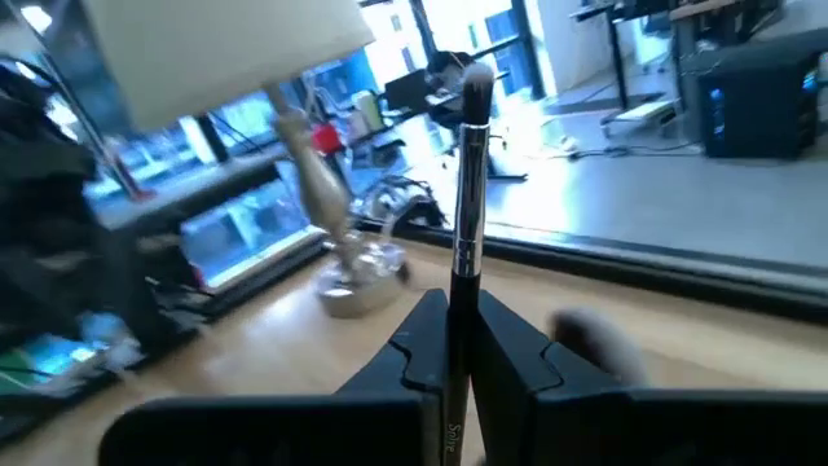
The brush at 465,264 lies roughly 0.02 metres from the fingertips.
